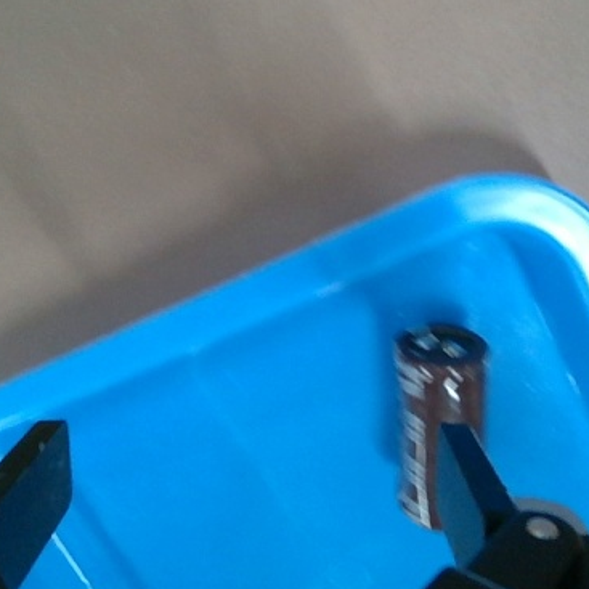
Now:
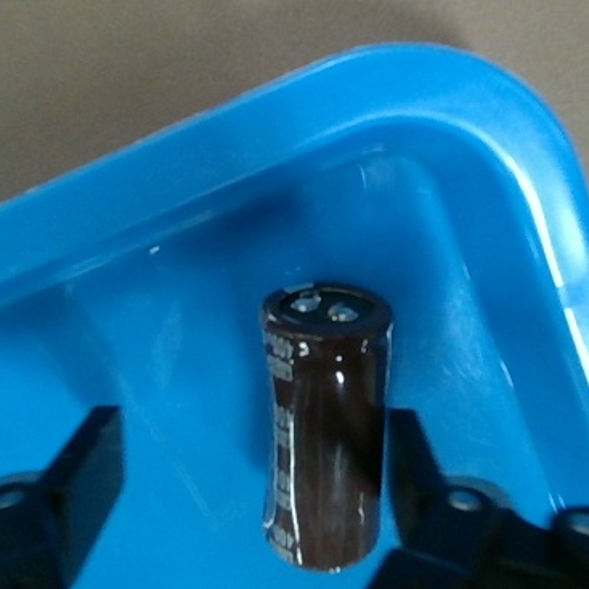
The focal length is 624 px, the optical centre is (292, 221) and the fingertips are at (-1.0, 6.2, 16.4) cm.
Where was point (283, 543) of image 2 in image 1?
[413, 511]
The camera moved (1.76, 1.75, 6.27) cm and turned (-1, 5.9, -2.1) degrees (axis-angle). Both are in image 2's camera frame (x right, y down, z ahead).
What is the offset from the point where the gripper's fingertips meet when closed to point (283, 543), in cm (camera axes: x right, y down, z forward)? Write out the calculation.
Match in image 1: (413, 511)
Lens distortion: small
Without the rotation = (413, 511) rotated by (1, -5.9, 2.1) degrees = (337, 497)
Disparity in x = 337 - 283 = 54 px
Pixels from centre = 337 - 292 = 45 px
Depth = (focal length * move right - pixels from centre * move ahead) / disparity = (624 * 1.76 - 45 * 6.27) / 54 = (1098.24 - 282.15) / 54 = 816.09 / 54 = 15.1 cm
Right of the camera = (x - centre x) * depth / focal length = (283 - 292) * 15.1 / 624 = -0.2 cm
Down from the camera = (y - centre y) * depth / focal length = (543 - 221) * 15.1 / 624 = 7.8 cm
From the fingertips = (right, down, depth) - fingertips = (-0.2, 7.8, 15.1) - (-1.0, 6.2, 16.4) = (0.8, 1.6, -1.3) cm
Would the fingertips close on that exact spot? maybe
